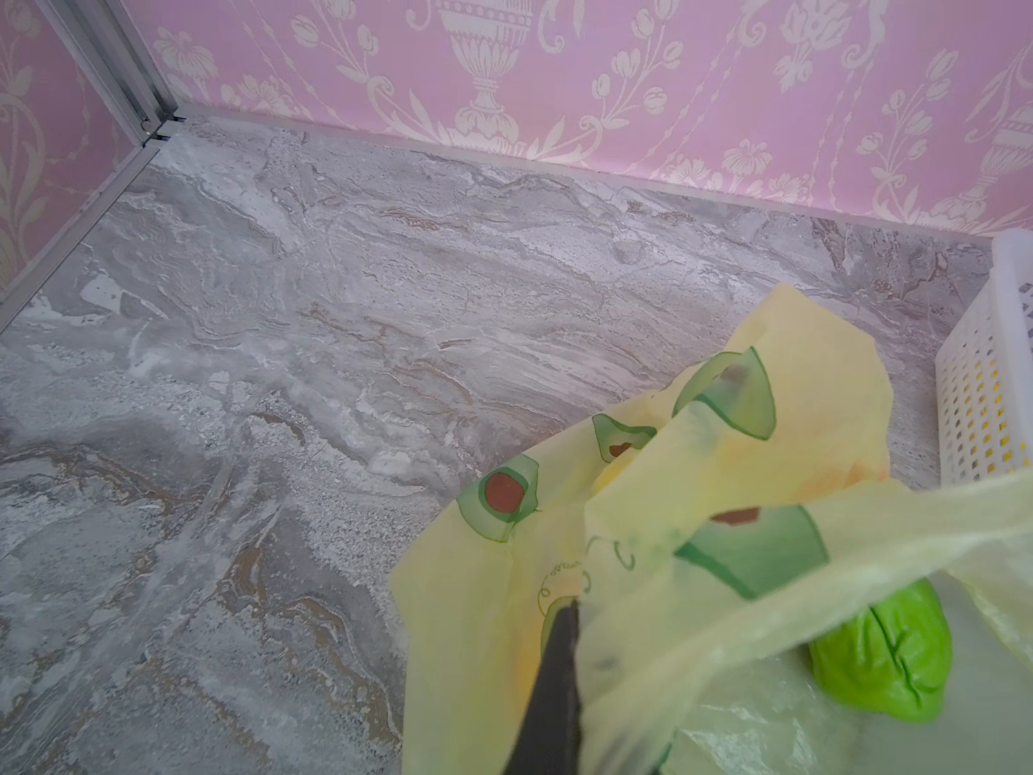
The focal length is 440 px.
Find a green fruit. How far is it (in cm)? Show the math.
Pixel: (885, 657)
Endpoints: (835, 698), (950, 636)
Size in the image = sqrt((950 - 835)**2 + (698 - 636)**2) = 131 px
True size ~ 6.2 cm
Depth = focal length * true size / size in the image = 440 * 6.2 / 131 = 20.8 cm
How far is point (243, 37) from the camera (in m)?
0.391
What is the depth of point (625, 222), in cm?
42.5
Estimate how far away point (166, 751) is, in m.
0.193
